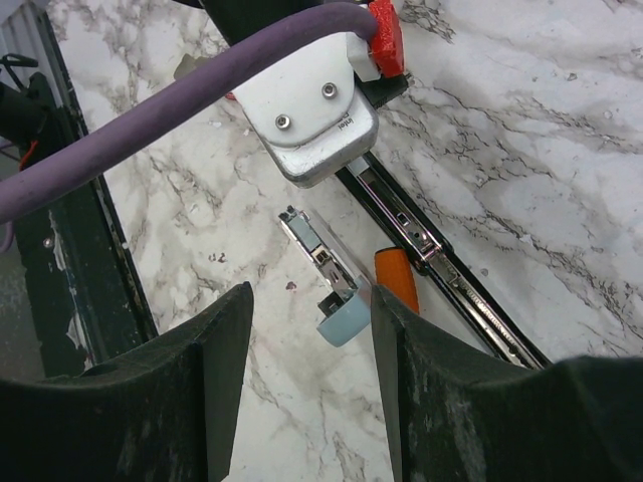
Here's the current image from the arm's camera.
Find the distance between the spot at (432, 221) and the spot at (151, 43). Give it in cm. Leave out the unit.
43.8
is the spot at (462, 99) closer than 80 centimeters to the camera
yes
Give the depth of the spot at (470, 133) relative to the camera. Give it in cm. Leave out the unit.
31.7
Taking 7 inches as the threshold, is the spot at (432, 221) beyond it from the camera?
yes
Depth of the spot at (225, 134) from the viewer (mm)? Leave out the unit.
414
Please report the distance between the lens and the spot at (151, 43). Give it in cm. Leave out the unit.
50.4
